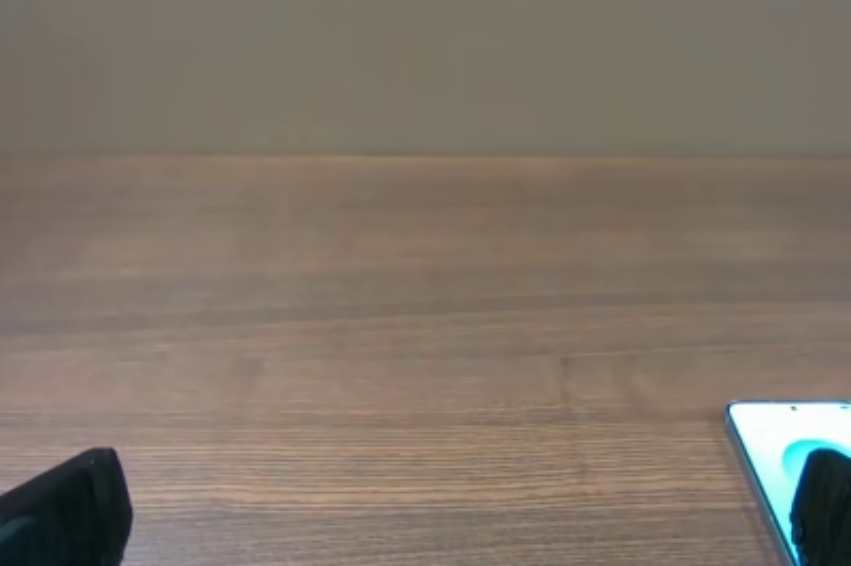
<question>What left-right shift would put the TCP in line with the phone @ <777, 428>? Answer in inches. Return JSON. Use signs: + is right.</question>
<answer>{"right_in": 6.0}</answer>
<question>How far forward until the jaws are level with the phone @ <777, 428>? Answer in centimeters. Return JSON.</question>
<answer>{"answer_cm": 19.3}</answer>
